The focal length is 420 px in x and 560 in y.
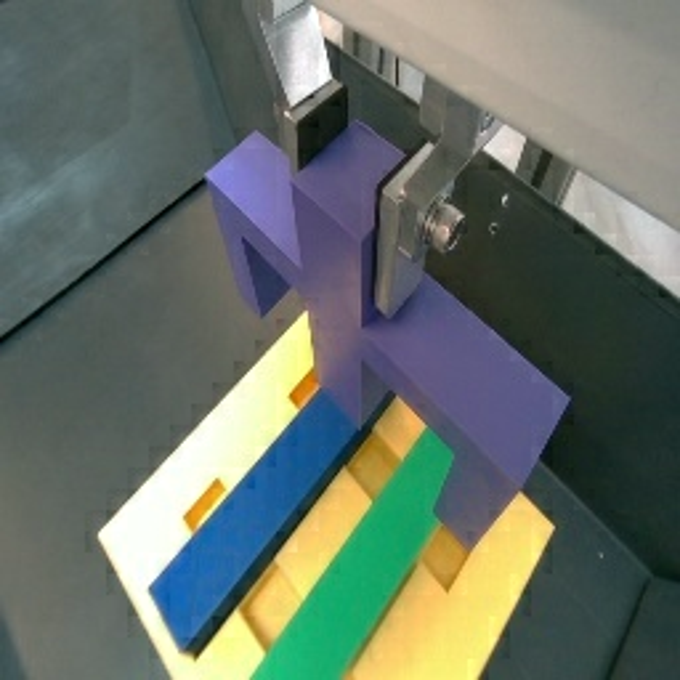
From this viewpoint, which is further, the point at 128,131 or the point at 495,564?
the point at 128,131

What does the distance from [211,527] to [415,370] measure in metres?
0.182

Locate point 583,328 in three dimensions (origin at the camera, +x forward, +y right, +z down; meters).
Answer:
(0.302, 0.184, -0.006)

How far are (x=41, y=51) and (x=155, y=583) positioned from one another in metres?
0.427

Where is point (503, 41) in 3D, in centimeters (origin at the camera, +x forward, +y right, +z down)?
(6.3, 2.6, -3.5)

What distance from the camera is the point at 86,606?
319 mm

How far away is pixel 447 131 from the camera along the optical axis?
0.110 m

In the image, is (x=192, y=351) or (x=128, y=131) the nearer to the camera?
(x=192, y=351)

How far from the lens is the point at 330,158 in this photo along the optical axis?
0.453 ft

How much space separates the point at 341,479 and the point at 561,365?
7.30 inches

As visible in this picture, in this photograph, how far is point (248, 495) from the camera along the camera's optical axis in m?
0.273

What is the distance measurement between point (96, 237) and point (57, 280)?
0.052 m

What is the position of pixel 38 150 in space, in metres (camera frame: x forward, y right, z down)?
(0.427, -0.306, -0.148)

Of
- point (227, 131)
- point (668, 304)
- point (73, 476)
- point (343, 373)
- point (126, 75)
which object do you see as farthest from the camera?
point (227, 131)

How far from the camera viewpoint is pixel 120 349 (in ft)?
1.358

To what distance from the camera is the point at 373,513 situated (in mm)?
270

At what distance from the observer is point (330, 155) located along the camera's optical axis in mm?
138

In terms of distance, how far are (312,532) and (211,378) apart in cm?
16.9

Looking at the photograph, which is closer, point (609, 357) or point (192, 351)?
point (609, 357)

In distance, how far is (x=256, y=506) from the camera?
270mm

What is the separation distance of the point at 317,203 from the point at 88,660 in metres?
0.325

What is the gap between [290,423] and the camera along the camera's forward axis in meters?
0.294

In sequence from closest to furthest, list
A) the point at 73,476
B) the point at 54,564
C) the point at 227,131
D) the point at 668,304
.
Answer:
the point at 668,304
the point at 54,564
the point at 73,476
the point at 227,131
